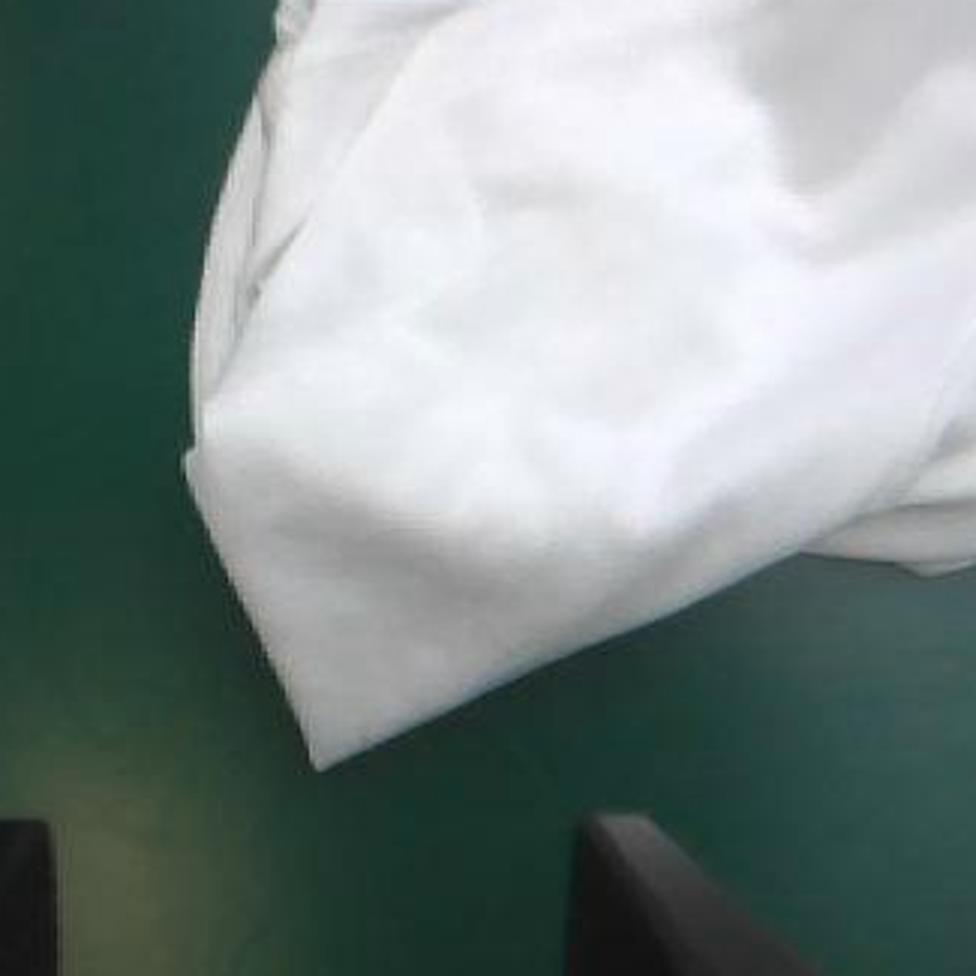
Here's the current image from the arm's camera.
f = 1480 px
fingertip move to the T-shirt at column 620, row 364 (L/R, U/D, F/B): 2.1 inches to the right; 0.3 inches up; 5.8 inches forward
